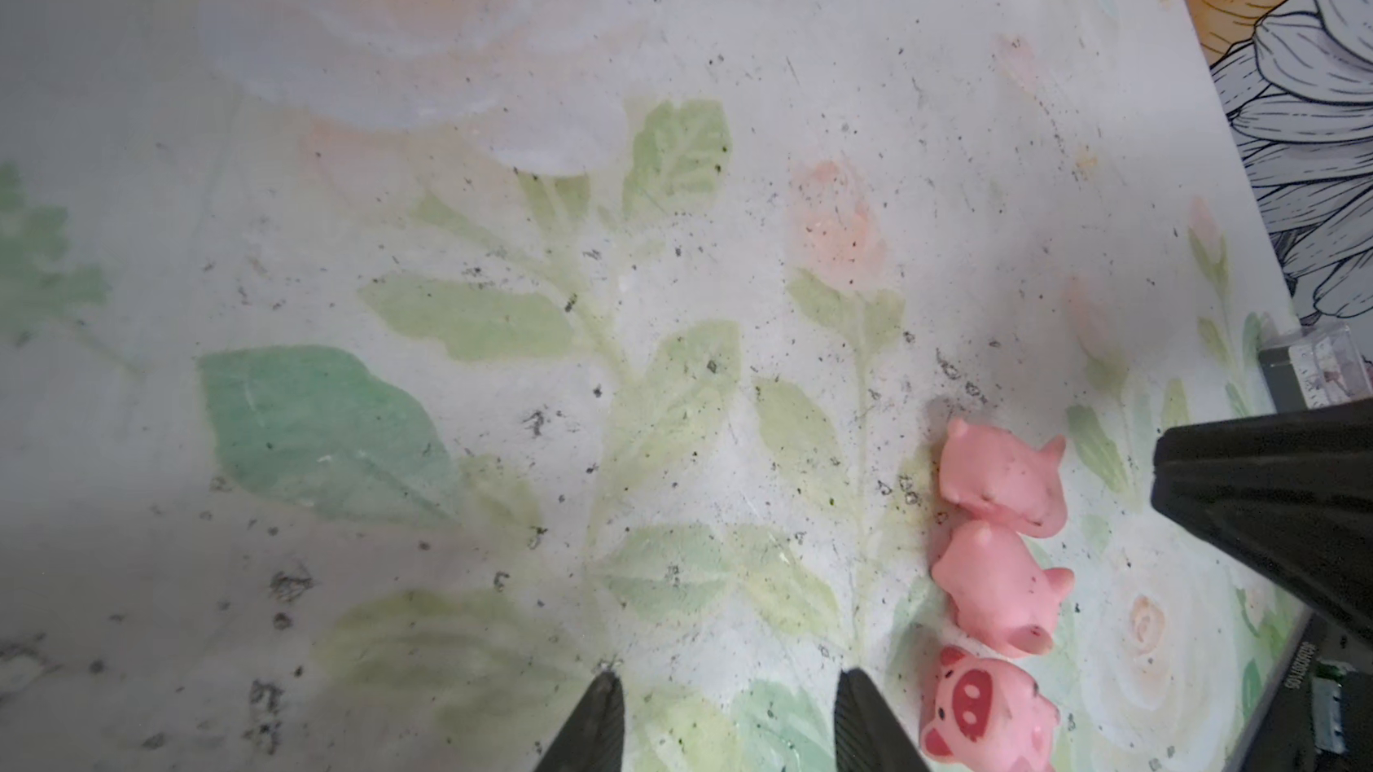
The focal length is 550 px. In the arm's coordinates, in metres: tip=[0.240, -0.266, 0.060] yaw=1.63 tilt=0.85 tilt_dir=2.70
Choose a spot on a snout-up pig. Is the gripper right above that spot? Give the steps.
Snout-up pig: at (986, 717)
Going straight down, the gripper lands at: (632, 663)
Offset right in the image ≈ 0.100 m
Offset up in the image ≈ -0.019 m
Image right, in the arm's axes = (cos(yaw), sin(yaw)) = (cos(1.63), sin(1.63)) = (-0.059, 0.998)
Image up, in the arm's axes = (-sin(yaw), cos(yaw)) = (-0.998, -0.059)
Move = offset right × image right + offset up × image up = 0.100 × (-0.059, 0.998) + (-0.019) × (-0.998, -0.059) = (0.013, 0.101) m
Target = tip + move = (0.240, -0.266) + (0.013, 0.101) = (0.253, -0.165) m
Length of the move = √(0.013² + 0.101²) = 0.102 m
Lined up (within 0.02 m)? 0.102 ≥ 0.02, so no
